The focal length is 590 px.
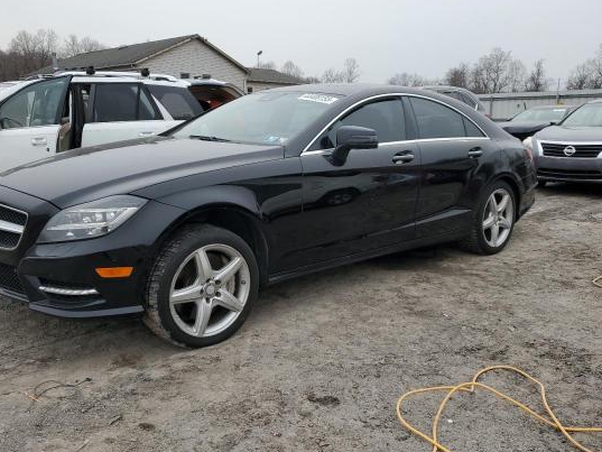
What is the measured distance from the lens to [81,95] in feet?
22.4

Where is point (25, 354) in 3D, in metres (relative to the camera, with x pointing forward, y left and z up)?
(3.34, 1.59, -0.74)

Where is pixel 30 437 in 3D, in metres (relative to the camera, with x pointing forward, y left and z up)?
(2.54, 1.18, -0.93)

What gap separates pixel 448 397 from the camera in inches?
116

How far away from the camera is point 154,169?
11.3ft

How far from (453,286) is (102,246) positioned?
2.80 metres

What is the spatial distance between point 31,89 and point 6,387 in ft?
15.1

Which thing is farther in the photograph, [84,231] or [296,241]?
[296,241]

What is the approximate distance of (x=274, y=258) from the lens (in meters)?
3.78

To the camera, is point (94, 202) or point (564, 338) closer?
point (94, 202)

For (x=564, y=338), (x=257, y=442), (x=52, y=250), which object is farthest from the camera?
(x=564, y=338)

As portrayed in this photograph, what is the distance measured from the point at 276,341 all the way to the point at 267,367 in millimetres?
350

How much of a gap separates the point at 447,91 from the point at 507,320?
7.67 m

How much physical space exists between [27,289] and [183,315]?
88 cm

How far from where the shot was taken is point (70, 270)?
302 centimetres

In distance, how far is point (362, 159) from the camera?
425cm

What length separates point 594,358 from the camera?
3.45 meters

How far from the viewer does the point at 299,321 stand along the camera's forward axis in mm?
3931

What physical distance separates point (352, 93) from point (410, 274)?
1590mm

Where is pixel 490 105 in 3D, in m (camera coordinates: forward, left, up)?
(40.79, -12.80, 8.11)

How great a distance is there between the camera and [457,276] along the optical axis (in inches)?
196

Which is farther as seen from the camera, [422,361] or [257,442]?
[422,361]

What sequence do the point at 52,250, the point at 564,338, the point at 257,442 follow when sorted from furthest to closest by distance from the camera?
the point at 564,338
the point at 52,250
the point at 257,442
